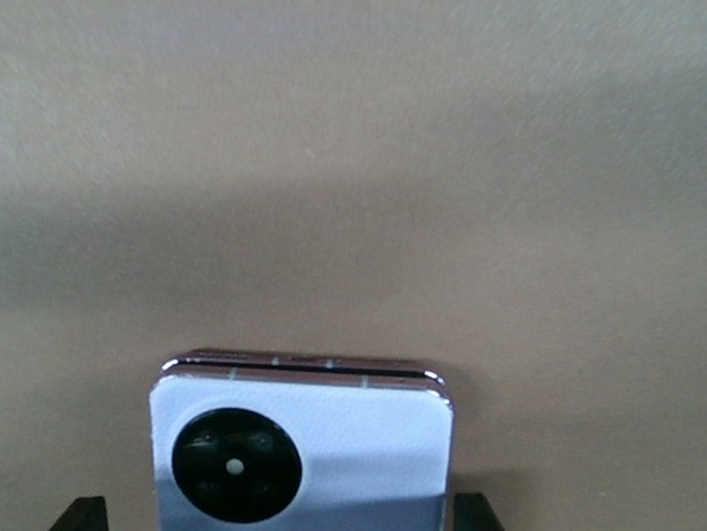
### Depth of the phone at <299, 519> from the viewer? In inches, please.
5.5 in

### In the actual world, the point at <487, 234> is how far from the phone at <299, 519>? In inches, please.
3.2 in

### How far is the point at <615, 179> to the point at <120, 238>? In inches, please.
4.6 in

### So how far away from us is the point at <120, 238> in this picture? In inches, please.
5.6 in

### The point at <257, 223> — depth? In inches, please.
5.6 in

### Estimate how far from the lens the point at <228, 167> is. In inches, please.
5.5 in

